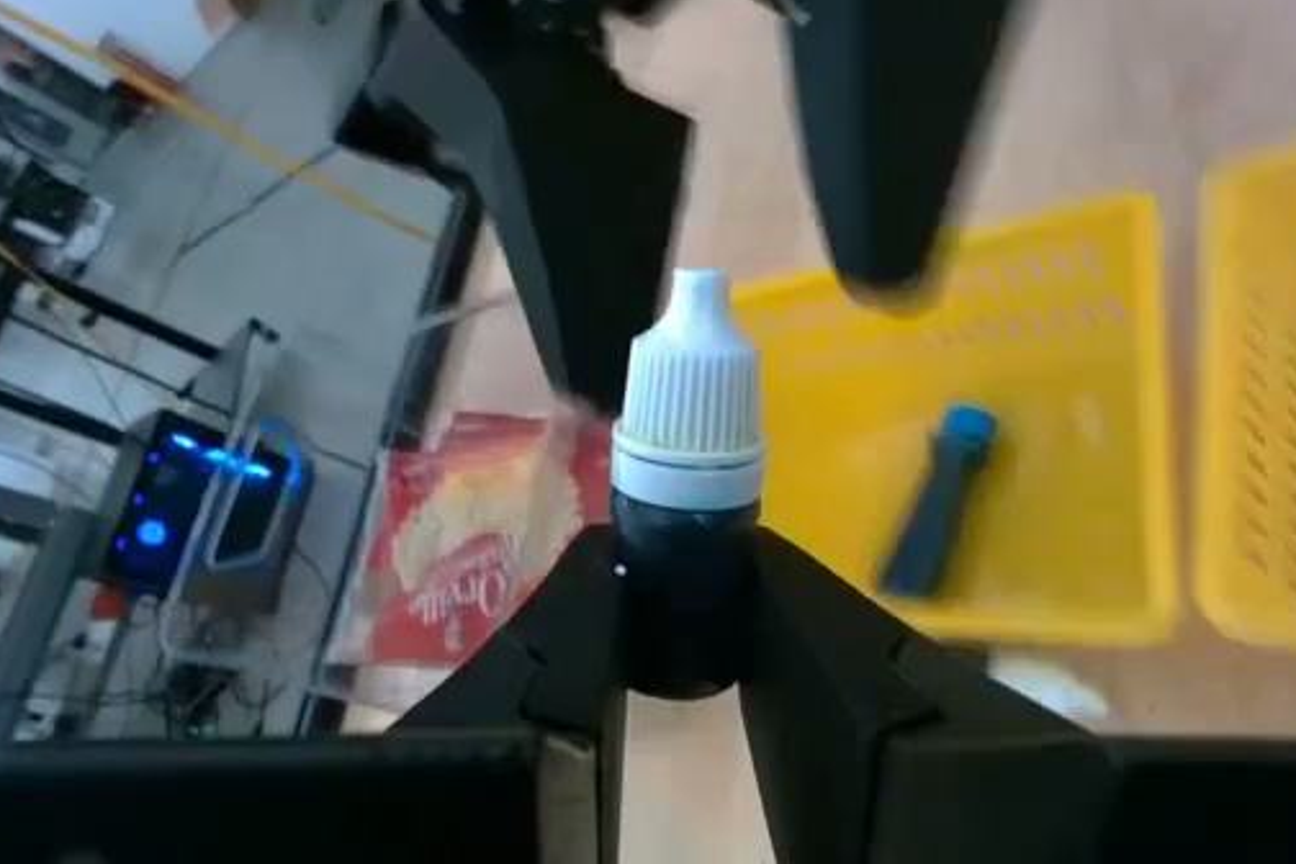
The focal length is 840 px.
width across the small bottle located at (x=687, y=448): 16 millimeters
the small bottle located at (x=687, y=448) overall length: 48 millimeters
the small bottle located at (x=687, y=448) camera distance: 89 millimeters
